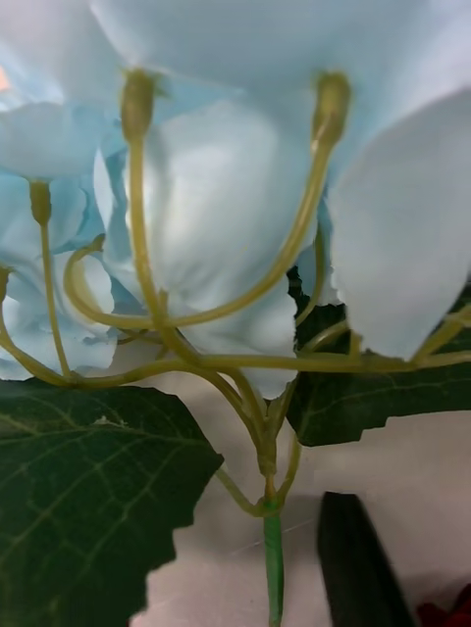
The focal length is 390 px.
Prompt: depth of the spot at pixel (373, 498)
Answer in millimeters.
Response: Maybe 103mm.

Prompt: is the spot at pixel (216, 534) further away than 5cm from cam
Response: Yes

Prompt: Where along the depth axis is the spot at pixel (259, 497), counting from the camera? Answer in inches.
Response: Estimated at 4.2in.

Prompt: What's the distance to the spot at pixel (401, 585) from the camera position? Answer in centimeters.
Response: It's 10.1cm away.

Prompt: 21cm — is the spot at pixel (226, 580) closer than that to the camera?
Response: Yes

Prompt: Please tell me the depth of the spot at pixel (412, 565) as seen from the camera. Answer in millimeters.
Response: It's roughly 101mm from the lens.

